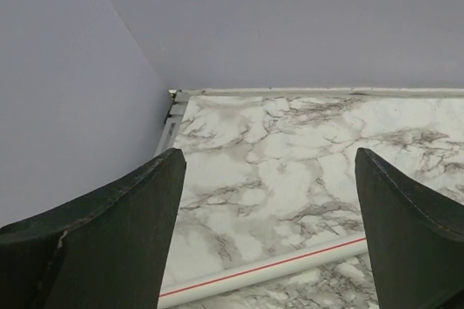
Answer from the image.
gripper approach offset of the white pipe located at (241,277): 6 centimetres
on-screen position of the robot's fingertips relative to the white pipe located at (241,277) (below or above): above
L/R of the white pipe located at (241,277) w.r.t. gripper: left
